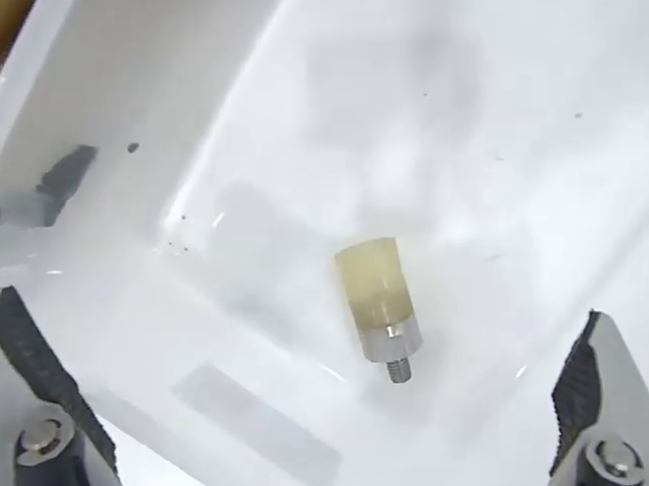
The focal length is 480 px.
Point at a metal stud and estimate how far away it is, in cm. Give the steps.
Location: (374, 305)
Edges: (362, 241), (400, 382)
Apparent span = sqrt((400 - 362)^2 + (382 - 241)^2) = 146 px
Actual span ≈ 6.1 cm
Depth = focal length * actual span / apparent span = 480 * 6.1 / 146 = 20.1 cm
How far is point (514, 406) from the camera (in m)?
0.21
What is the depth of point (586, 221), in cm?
19.2
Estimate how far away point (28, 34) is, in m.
0.11
